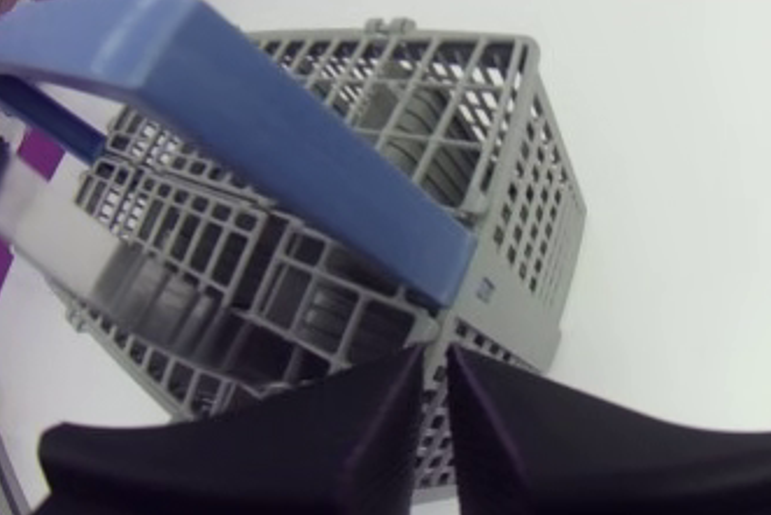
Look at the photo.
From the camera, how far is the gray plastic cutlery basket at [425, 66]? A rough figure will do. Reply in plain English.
That's 0.16 m.
